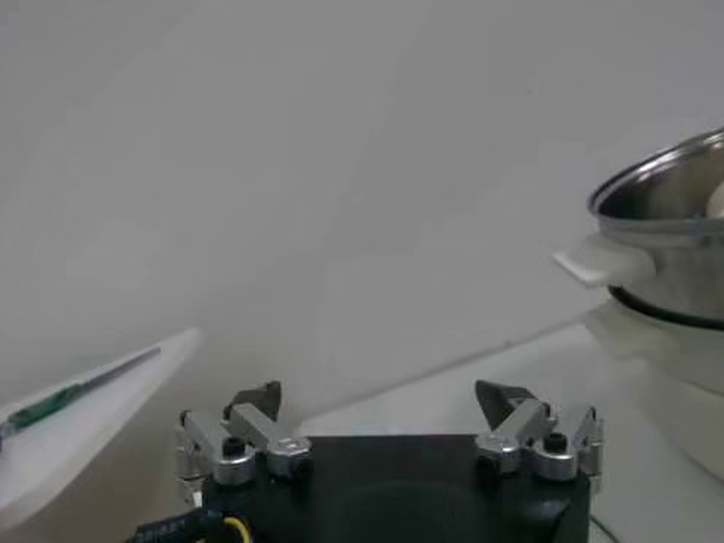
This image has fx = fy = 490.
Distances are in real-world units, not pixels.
A straight line from the point at 680,399 to the point at 369,149 would be 44cm long.
When the point at 680,399 and the point at 168,49 are compared by camera distance, the farther is the point at 168,49.
The distance from the point at 134,310 to the point at 218,129 is 29cm.
The distance from the camera to the point at 369,149 is 64cm.
